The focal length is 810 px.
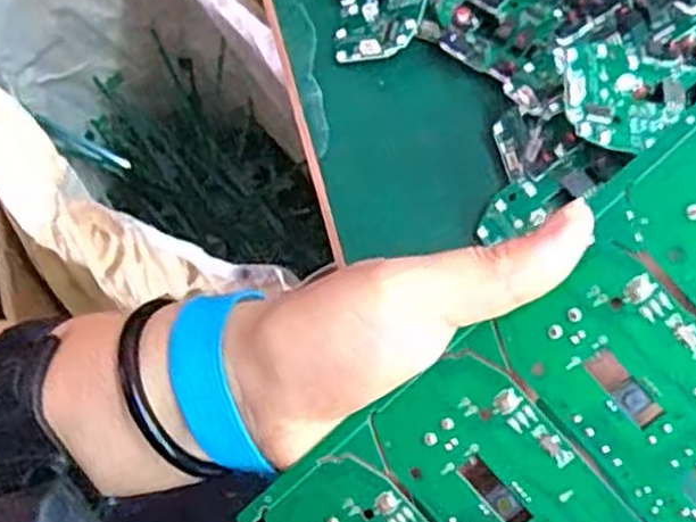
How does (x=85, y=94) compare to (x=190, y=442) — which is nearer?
(x=190, y=442)

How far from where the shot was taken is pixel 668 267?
0.22 m

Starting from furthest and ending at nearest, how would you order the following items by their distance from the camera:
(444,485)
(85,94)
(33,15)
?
1. (85,94)
2. (33,15)
3. (444,485)

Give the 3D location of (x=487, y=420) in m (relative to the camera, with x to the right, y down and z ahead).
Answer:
(0.041, 0.047, 0.231)

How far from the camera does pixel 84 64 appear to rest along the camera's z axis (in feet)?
2.53

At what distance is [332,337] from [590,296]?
0.238ft

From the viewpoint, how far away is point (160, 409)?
25.4cm

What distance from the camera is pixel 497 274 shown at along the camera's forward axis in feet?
0.68

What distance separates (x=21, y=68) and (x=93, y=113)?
3.10 inches

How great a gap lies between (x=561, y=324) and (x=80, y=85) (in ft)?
2.18

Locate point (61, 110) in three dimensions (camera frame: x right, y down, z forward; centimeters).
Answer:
(-26.7, -13.7, 79.8)

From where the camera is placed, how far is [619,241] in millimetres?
220

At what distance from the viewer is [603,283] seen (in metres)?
0.22

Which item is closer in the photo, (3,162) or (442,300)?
(442,300)

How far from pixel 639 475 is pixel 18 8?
66.4 cm

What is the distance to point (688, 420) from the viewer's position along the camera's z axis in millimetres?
218

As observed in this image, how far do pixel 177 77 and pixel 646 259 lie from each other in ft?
2.15

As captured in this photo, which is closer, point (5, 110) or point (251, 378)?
point (251, 378)

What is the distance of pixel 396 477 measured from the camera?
23.8cm

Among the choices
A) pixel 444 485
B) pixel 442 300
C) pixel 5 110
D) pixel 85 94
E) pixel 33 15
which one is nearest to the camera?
pixel 442 300

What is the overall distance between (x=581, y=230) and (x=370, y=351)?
2.52 inches

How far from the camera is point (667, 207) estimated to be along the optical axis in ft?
0.71

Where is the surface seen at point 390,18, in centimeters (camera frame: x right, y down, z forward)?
(2.0, -11.0, 38.8)
